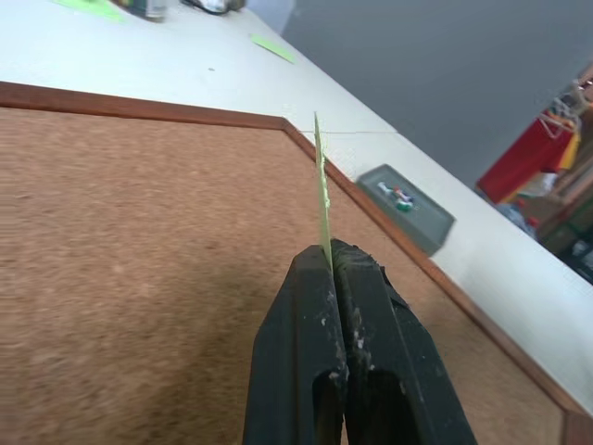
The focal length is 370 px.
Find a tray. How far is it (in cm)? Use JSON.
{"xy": [417, 218], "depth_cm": 35.1}
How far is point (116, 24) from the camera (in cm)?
34.1
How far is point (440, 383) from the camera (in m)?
0.057
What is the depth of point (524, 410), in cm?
19.2
